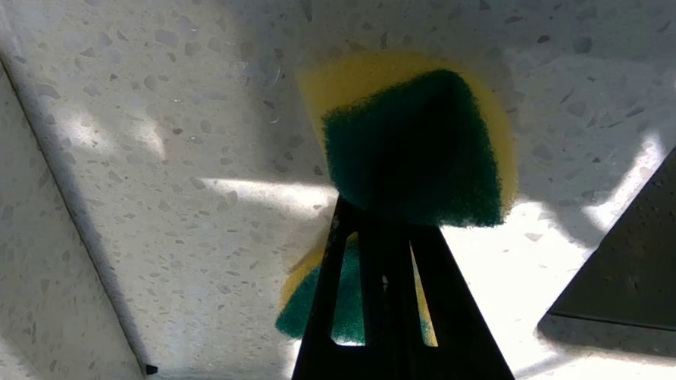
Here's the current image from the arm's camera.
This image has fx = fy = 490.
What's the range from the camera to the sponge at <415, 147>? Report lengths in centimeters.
10.8 cm.
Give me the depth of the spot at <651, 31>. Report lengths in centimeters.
9.5 cm.
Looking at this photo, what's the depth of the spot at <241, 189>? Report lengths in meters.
0.135 m.
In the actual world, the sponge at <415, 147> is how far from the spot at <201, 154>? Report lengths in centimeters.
5.6 cm.
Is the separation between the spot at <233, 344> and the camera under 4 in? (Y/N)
N.
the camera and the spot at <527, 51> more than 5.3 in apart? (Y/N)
N.
